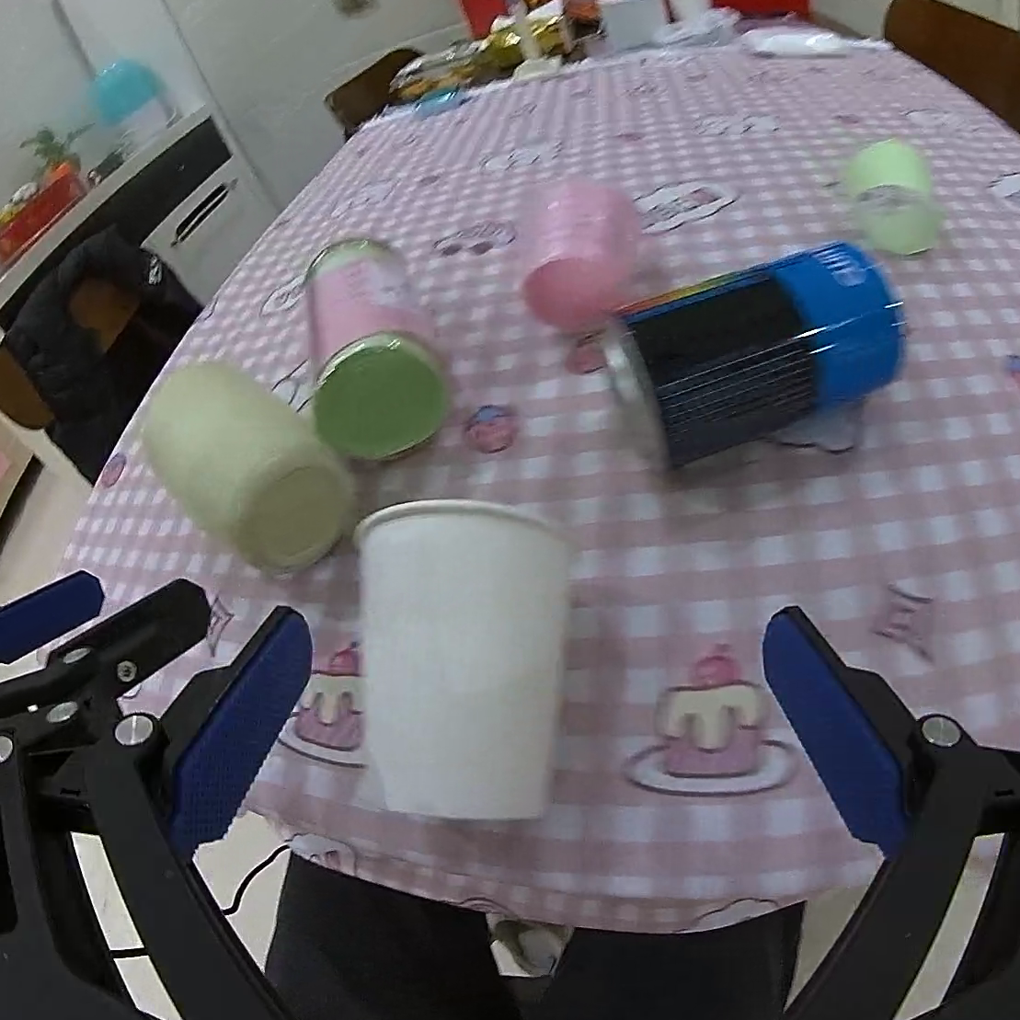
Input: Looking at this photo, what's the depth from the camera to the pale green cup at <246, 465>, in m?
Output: About 0.207 m from the camera.
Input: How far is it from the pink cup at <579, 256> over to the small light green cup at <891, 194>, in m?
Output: Just about 0.184 m.
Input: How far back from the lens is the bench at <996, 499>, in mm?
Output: Roughly 173 mm.
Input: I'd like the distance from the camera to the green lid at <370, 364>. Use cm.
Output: Roughly 23.7 cm.
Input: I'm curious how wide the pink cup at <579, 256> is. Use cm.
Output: roughly 5.8 cm
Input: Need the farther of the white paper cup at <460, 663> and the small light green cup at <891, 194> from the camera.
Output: The small light green cup, I'd say.
